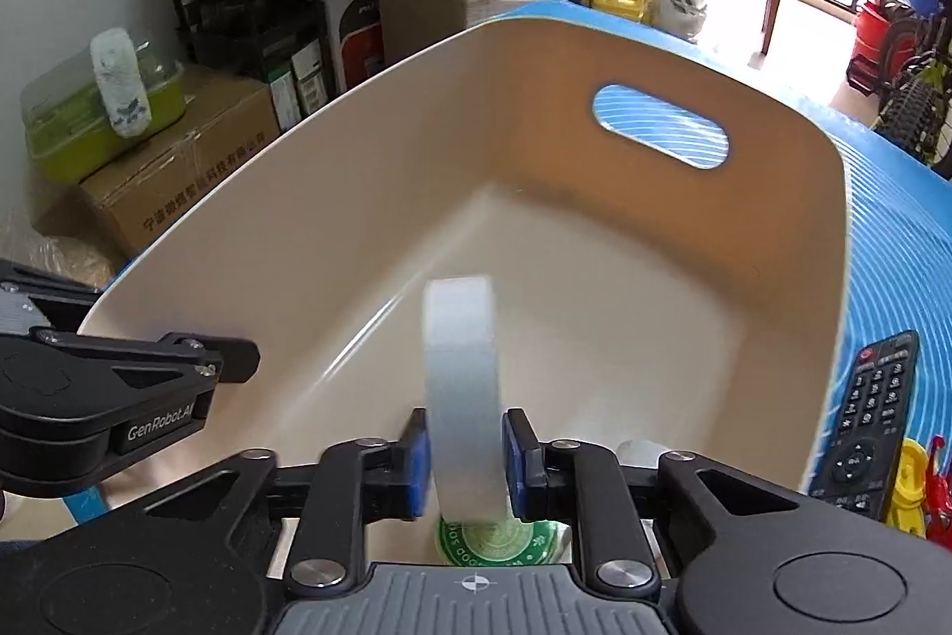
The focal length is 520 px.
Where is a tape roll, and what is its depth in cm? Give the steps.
Location: (460, 347)
Endpoints: (424, 403), (499, 398)
Size in pixels = sqrt((499 - 424)^2 + (403 - 398)^2) = 75 px
Actual size: about 1.8 cm
Distance from the camera = focal length * actual size / size in pixels = 520 * 1.8 / 75 = 12.5 cm
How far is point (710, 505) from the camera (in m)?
0.069
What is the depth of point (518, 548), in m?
0.176
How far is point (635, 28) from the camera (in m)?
0.520
